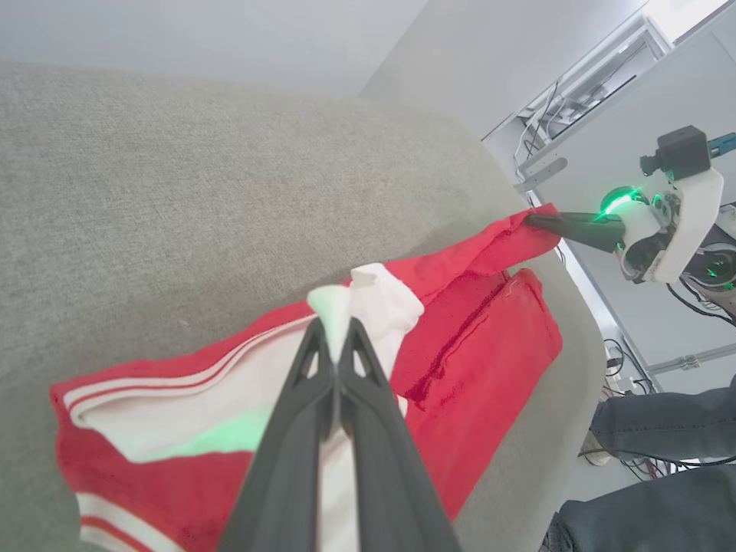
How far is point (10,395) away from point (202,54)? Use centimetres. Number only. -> 41.9
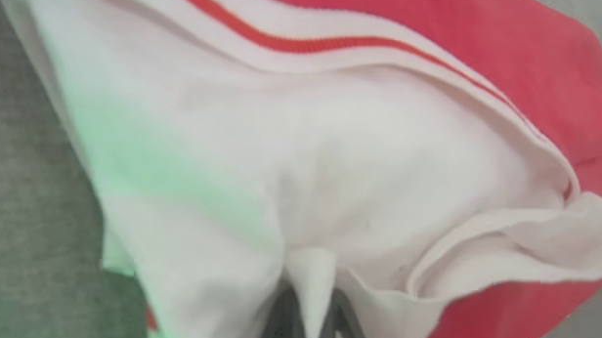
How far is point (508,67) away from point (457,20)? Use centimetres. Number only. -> 4.1
